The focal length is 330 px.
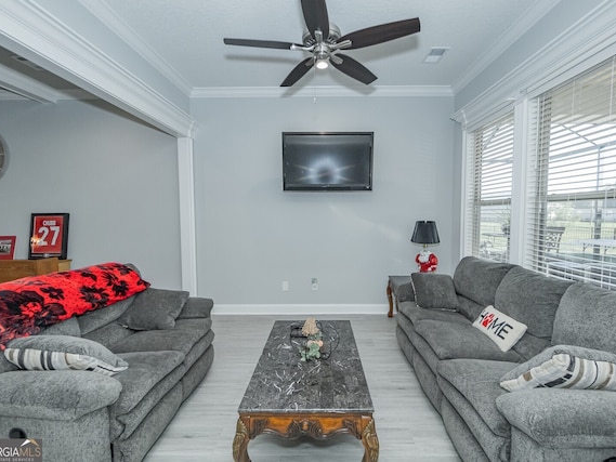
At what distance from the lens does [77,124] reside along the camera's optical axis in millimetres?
4557

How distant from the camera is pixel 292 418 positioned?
5.38 ft

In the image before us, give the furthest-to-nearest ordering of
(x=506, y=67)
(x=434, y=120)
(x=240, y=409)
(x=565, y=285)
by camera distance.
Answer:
(x=434, y=120)
(x=506, y=67)
(x=565, y=285)
(x=240, y=409)

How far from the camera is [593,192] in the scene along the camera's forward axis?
2158 mm

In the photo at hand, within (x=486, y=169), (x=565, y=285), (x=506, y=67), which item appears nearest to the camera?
(x=565, y=285)

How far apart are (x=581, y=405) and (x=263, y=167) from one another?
3.92m

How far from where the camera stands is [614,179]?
1994mm

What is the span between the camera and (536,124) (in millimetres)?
2745

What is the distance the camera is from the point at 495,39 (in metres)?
3.04

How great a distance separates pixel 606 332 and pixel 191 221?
422 cm

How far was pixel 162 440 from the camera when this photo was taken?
211 centimetres

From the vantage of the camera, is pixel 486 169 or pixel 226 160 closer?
pixel 486 169

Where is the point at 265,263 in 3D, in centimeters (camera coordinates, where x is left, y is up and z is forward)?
(57, -44, 453)

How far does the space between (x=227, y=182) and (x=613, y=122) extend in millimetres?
3876

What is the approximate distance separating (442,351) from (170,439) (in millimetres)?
1840

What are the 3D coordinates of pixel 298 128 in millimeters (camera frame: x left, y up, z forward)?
(124, 1367, 4405)

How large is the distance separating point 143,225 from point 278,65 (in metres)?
2.77

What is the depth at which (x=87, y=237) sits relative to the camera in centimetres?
465

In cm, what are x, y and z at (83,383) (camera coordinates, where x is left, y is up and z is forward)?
(105, -72, 159)

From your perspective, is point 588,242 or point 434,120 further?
point 434,120

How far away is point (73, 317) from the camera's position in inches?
89.7

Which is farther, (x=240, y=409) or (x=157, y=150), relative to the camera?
(x=157, y=150)

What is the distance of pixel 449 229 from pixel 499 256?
1085mm
